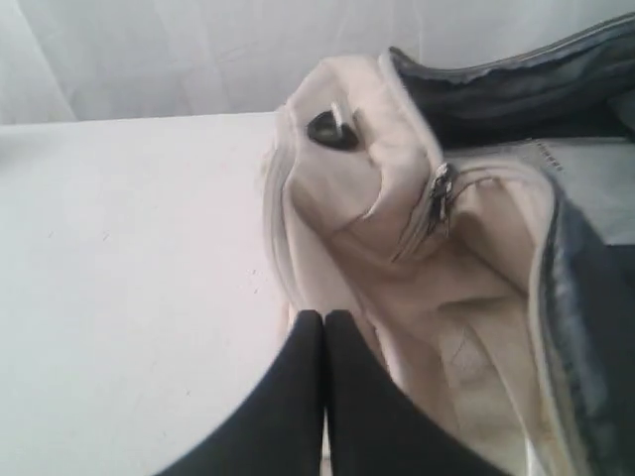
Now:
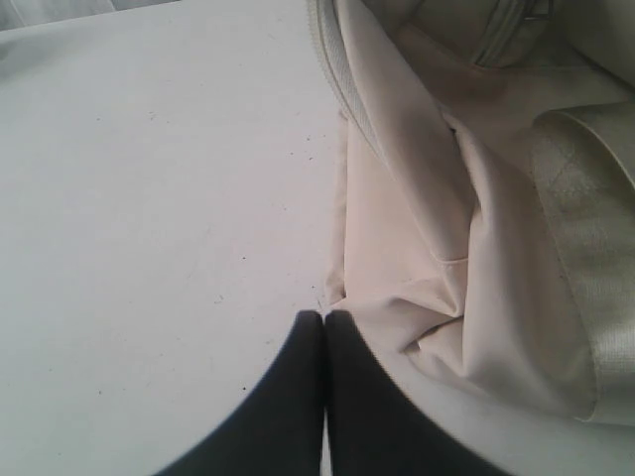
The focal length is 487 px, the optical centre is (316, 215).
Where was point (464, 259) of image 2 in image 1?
hidden
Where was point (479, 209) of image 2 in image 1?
hidden
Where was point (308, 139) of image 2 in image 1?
[254, 271]
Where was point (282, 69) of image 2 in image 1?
[233, 197]
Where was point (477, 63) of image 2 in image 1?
[394, 260]
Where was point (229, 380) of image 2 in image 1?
out of view
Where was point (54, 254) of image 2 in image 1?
out of view
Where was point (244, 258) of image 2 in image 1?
[188, 396]
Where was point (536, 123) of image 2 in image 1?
[440, 307]
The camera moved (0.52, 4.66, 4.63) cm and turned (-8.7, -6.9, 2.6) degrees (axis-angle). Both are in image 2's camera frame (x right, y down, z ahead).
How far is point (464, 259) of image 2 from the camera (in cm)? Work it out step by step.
In image 1: hidden, so can't triangulate
Depth by eye ≈ 18.6 cm
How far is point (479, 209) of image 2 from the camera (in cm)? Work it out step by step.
In image 1: hidden, so can't triangulate
Depth by eye ≈ 17.9 cm
